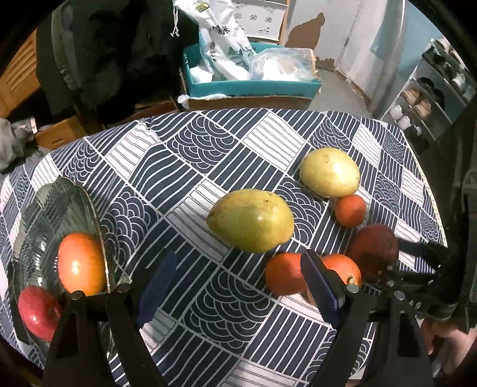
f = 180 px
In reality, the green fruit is 8 cm wide.
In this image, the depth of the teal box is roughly 36 cm.
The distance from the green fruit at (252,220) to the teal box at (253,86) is 35 cm.
